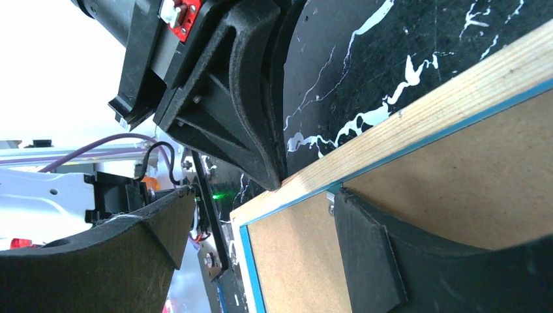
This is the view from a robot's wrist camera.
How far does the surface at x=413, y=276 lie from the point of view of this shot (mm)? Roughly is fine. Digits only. 66
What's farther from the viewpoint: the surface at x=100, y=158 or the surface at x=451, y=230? surface at x=100, y=158
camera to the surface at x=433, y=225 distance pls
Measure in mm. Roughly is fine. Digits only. 114
